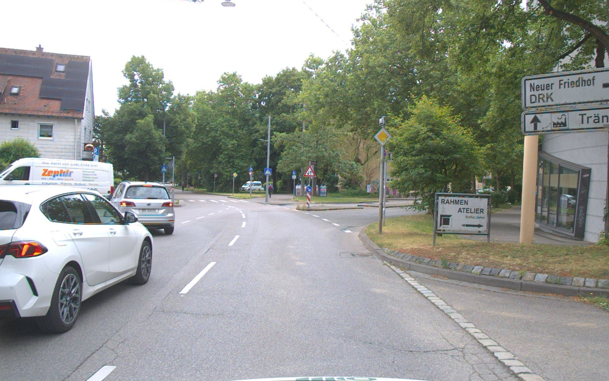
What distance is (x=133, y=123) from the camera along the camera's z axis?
4872 cm

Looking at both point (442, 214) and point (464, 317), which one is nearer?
point (464, 317)

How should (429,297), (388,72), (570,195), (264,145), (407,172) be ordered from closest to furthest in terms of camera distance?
(429,297), (407,172), (570,195), (388,72), (264,145)

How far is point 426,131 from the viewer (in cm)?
1420

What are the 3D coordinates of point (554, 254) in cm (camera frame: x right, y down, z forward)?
(431, 113, 901)

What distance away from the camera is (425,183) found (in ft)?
47.2

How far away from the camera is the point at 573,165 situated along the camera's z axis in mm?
19230

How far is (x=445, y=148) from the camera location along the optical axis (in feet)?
46.5

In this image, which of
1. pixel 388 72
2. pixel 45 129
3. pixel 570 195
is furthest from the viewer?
pixel 45 129

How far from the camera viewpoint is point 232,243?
1374 cm

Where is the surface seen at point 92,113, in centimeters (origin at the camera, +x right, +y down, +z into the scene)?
(-2125, -690, 5011)

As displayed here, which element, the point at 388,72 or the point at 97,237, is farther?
the point at 388,72

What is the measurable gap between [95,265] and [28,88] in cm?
4354

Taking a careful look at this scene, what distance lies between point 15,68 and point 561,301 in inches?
1885

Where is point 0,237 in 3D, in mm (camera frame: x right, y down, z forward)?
(-2711, 417, 4495)

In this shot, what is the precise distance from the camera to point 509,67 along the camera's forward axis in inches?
489

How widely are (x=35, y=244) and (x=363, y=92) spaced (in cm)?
2366

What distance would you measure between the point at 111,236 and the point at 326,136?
46.5m

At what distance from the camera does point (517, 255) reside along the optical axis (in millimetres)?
9162

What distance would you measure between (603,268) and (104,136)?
57173 mm

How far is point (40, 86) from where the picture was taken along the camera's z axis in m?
43.5

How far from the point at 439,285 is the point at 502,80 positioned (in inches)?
290

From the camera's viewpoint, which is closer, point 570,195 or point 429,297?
point 429,297
